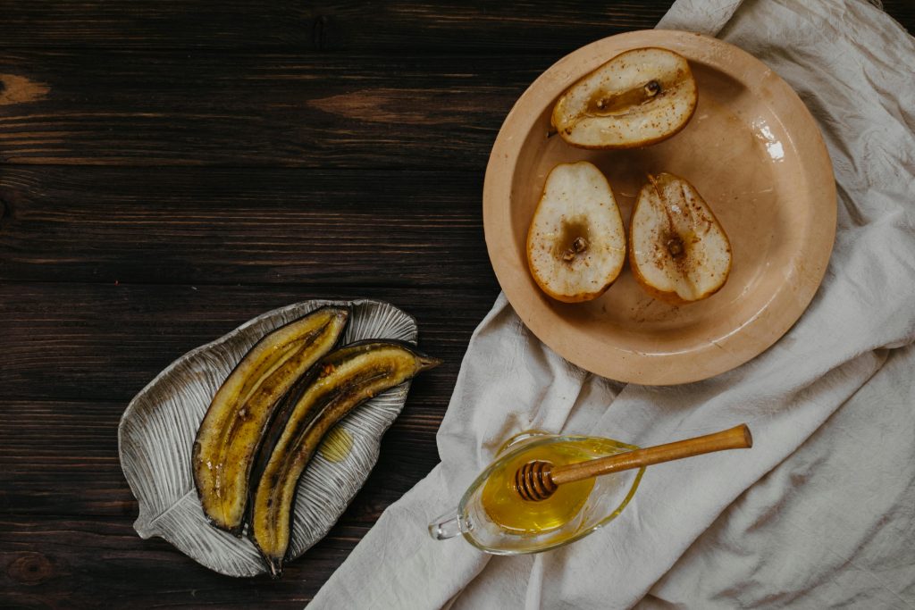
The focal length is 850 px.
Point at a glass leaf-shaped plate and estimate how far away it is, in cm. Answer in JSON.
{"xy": [184, 413], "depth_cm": 64.4}
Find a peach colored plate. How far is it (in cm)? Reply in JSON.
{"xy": [727, 173], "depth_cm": 62.1}
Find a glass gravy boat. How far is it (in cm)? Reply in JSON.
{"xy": [542, 519], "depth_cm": 59.2}
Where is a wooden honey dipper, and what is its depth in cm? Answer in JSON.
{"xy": [555, 477], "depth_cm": 54.5}
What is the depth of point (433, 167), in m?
0.665
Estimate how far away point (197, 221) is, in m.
0.670
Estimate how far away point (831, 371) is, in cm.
60.5
